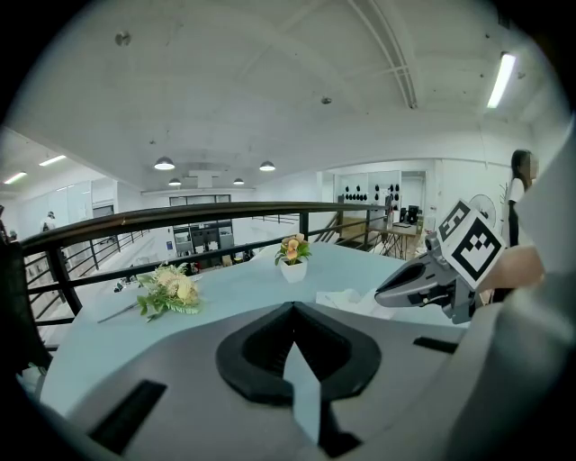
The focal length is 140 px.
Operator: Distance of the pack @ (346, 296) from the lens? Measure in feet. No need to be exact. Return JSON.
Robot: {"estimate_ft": 1}
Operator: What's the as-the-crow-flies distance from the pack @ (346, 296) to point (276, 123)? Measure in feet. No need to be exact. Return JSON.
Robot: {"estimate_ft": 14}
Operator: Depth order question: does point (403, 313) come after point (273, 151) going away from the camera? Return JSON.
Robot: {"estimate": false}
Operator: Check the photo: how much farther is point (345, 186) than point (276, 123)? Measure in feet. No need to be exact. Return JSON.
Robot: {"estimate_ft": 6}
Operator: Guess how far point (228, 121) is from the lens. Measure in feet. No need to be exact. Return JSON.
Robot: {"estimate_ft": 9}
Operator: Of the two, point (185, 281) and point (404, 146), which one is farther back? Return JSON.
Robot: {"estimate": "point (404, 146)"}
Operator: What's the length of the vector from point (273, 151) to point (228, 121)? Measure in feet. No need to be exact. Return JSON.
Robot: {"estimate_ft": 7}
